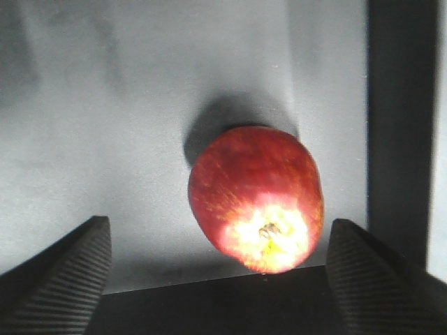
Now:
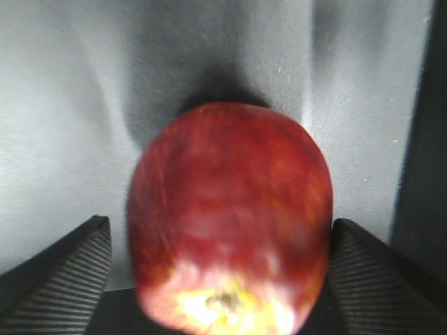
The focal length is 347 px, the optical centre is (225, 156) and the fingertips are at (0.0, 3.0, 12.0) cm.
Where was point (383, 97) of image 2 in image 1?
[345, 127]
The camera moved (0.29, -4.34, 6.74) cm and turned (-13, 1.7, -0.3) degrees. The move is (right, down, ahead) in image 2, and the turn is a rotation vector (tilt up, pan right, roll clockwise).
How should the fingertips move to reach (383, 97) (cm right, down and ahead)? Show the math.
Match in image 1: (345, 127)
Lens distortion: small
With the camera's turn undone = (345, 127) rotated by (13, -1.7, 0.3) degrees = (339, 46)
Shift in y = 46 - 97 = -51 px
Pixels from centre = 46 - 156 = -110 px
Depth = (focal length · move down - pixels from centre · move ahead) / shift = (347 · (-4.34) - (-110) · 6.74) / (-51) = (-1505.98 - (-741.4)) / (-51) = -764.58 / (-51) = 15.0 cm
Right of the camera = (x - centre x) · depth / focal length = (383 - 225) · 15.0 / 347 = 6.8 cm
Down from the camera = (y - centre y) · depth / focal length = (97 - 156) · 15.0 / 347 = -2.6 cm
From the fingertips = (right, down, depth) - fingertips = (6.8, -2.6, 15.0) - (0.0, 3.0, 12.0) = (6.8, -5.6, 3.0) cm
Between the fingers? no
